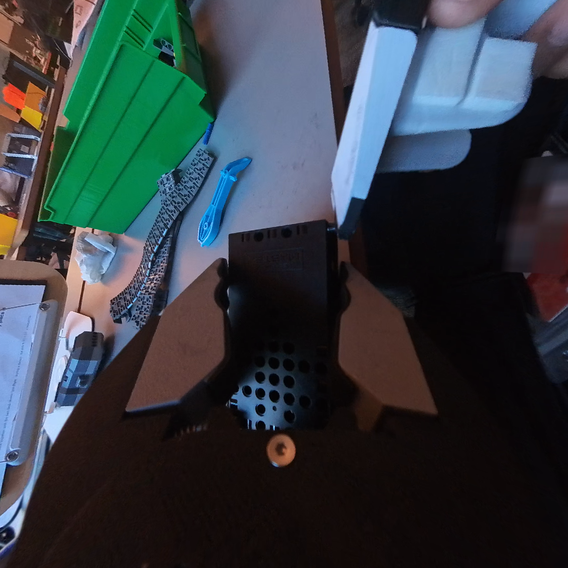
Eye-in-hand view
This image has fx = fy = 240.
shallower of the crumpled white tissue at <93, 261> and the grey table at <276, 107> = grey table
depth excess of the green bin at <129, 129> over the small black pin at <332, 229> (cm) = 15
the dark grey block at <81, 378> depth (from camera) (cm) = 33
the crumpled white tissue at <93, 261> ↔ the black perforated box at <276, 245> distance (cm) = 45
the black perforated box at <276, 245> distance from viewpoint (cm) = 12
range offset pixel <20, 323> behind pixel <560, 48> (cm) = 25
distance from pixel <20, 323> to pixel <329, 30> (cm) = 52
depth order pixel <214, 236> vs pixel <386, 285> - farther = pixel <214, 236>
